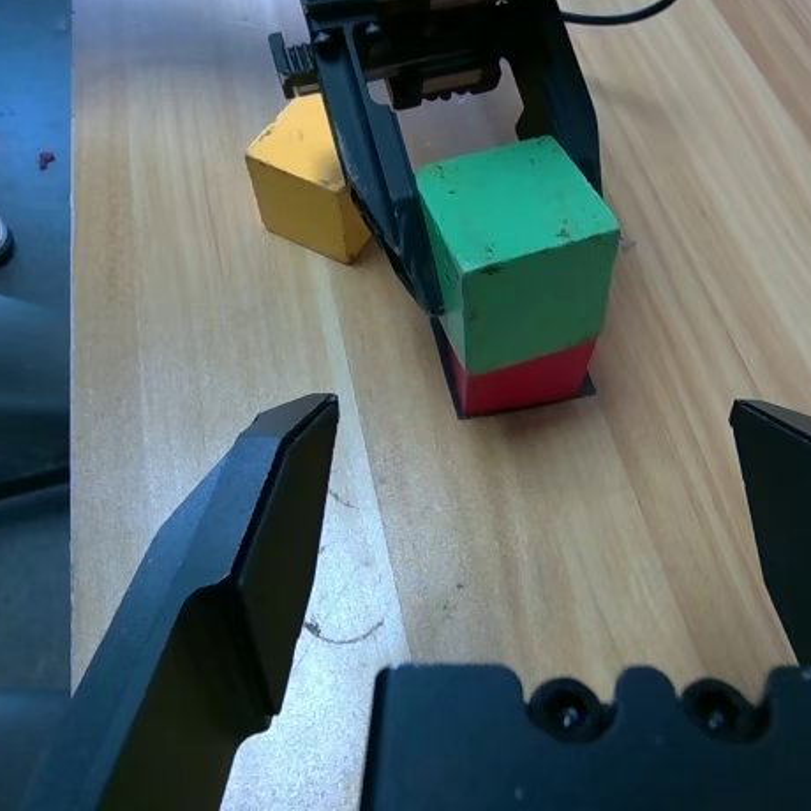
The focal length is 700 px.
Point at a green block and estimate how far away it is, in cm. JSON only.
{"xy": [524, 237], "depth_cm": 16.0}
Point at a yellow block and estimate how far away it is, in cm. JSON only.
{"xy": [300, 189], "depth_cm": 23.5}
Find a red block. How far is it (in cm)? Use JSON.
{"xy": [550, 378], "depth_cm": 22.1}
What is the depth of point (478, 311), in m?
0.166
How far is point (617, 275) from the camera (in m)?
0.267
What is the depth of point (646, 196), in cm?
28.7
